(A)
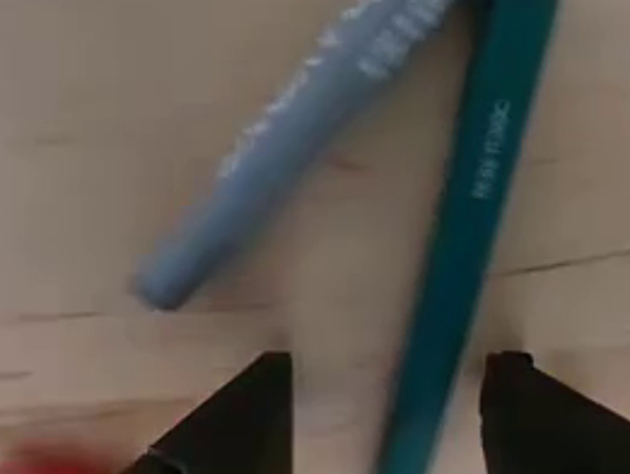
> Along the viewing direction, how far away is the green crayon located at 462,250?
Approximately 3.8in
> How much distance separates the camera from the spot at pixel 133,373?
Approximately 4.5in
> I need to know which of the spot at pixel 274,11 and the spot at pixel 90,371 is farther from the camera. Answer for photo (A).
The spot at pixel 90,371
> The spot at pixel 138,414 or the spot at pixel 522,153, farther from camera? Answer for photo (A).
The spot at pixel 138,414
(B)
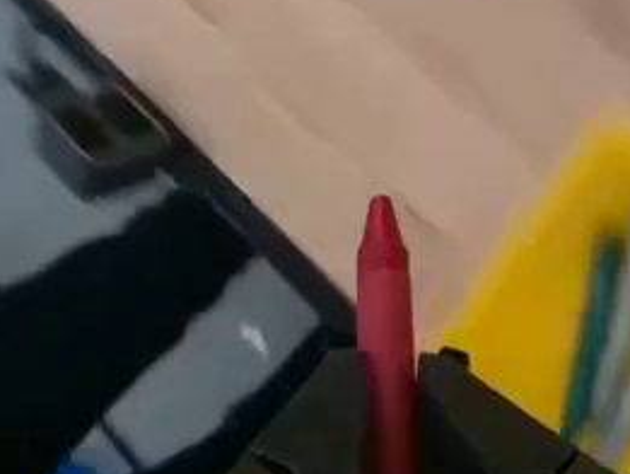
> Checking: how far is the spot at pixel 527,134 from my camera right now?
Approximately 10.2in
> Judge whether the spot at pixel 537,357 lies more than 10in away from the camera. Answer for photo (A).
No
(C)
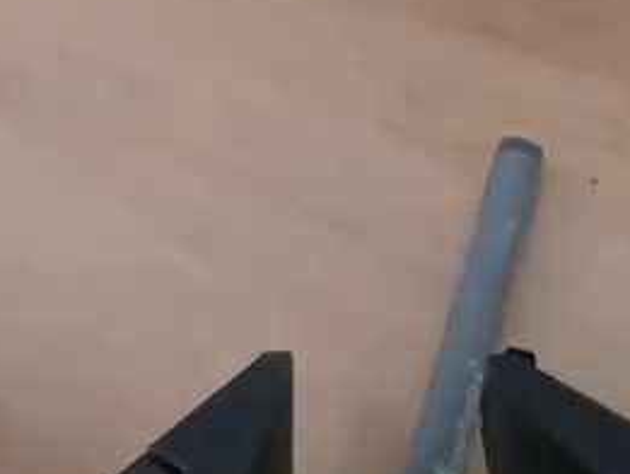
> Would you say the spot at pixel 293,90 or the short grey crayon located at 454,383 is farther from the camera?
The spot at pixel 293,90
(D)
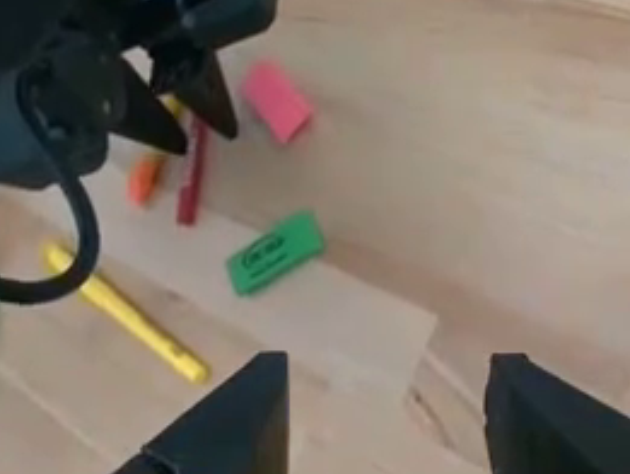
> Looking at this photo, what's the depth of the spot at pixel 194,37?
Approximately 12.1in
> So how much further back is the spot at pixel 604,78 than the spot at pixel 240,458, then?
Approximately 9.4in
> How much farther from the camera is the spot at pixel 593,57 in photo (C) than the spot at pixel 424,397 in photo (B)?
1.8in
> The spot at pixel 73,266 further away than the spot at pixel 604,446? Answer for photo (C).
Yes
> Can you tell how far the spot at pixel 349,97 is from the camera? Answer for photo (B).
Approximately 11.9in
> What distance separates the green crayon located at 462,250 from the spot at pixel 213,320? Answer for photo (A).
Approximately 1.4in
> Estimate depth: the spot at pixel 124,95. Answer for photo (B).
Approximately 14.6in
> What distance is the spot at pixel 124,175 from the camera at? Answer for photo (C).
Approximately 6.3in
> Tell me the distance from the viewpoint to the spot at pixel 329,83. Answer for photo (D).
Approximately 14.9in
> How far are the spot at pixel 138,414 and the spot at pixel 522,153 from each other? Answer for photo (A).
Approximately 2.6in
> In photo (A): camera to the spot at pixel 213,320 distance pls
Approximately 4.3in
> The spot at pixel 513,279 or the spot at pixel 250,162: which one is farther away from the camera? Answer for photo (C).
The spot at pixel 250,162
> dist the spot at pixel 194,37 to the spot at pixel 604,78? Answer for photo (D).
Approximately 6.4in
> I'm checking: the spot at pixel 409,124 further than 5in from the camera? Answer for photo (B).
Yes
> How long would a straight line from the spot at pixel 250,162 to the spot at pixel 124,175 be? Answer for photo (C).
Approximately 1.1in
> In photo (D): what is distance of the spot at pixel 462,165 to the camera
Approximately 13.2in
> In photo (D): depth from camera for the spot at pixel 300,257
Approximately 14.2in
